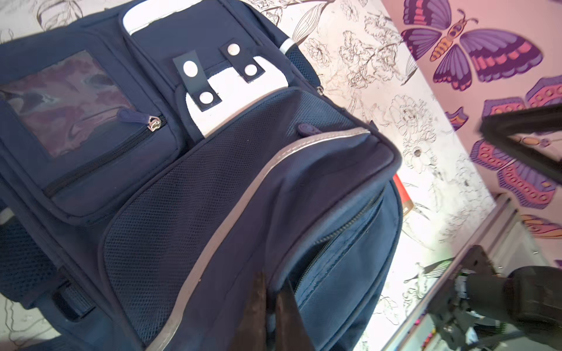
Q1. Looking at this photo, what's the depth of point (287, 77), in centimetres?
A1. The camera is separated from point (287, 77) by 24.4 centimetres.

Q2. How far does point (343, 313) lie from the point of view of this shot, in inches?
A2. Point (343, 313) sits 5.2 inches from the camera.

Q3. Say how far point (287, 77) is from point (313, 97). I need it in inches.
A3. The direct distance between point (287, 77) and point (313, 97) works out to 2.4 inches.

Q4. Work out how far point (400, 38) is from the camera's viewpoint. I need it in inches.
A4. Point (400, 38) lies at roughly 20.4 inches from the camera.

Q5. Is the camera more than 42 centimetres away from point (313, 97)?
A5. No

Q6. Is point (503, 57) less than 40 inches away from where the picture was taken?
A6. Yes

